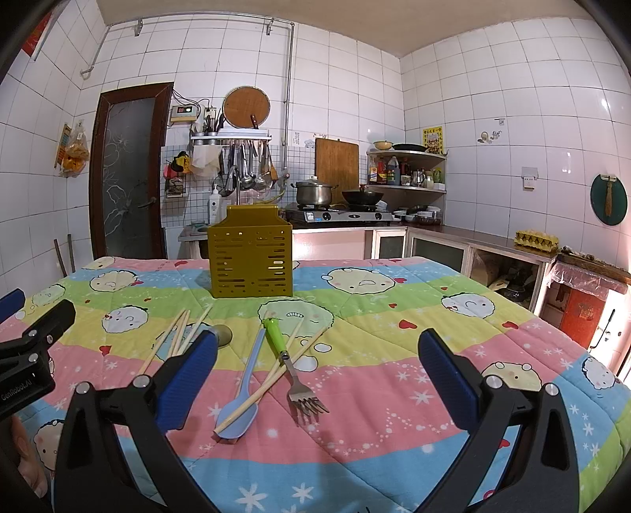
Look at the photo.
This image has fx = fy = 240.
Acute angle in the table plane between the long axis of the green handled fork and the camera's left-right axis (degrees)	66
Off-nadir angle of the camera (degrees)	75
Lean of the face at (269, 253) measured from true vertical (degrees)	2
